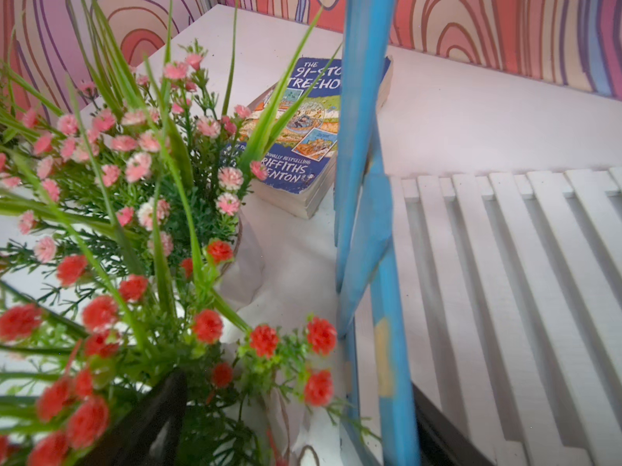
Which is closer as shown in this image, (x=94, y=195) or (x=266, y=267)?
(x=94, y=195)

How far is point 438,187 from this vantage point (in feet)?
0.87

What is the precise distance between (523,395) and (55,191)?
293 millimetres

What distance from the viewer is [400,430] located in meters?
0.07

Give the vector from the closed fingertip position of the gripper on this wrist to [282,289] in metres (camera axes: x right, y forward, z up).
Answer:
(-0.018, 0.139, 0.003)

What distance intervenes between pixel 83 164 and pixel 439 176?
290 millimetres

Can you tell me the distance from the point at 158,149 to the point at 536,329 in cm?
26.6

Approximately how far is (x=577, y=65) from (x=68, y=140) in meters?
0.51

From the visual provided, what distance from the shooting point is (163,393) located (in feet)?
0.25

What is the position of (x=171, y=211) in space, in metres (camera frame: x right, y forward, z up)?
(-0.067, 0.118, 0.009)

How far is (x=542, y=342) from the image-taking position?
20.1 centimetres

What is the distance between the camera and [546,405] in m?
0.18

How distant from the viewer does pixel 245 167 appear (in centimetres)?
14.6

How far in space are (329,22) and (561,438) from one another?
545 mm

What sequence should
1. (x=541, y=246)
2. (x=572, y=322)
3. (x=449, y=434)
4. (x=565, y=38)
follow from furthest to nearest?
(x=565, y=38) → (x=541, y=246) → (x=572, y=322) → (x=449, y=434)

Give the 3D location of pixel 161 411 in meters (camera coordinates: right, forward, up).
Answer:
(-0.044, 0.072, -0.049)

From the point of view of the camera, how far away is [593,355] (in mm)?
196

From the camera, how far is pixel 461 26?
0.37m

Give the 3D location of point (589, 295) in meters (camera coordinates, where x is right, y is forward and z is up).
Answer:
(0.201, 0.212, -0.043)

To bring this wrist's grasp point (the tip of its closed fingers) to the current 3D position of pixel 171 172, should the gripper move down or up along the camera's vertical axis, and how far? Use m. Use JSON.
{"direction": "up", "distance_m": 0.075}

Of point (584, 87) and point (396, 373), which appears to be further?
point (584, 87)

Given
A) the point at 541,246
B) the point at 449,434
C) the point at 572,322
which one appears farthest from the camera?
the point at 541,246

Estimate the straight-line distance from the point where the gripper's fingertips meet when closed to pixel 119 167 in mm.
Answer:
116

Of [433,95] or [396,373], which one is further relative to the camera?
[433,95]

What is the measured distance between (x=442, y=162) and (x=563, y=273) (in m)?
0.13

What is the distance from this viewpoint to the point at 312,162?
25.7 cm

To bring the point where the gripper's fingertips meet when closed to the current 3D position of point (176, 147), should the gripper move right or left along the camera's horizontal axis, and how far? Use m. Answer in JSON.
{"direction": "left", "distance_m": 0.053}
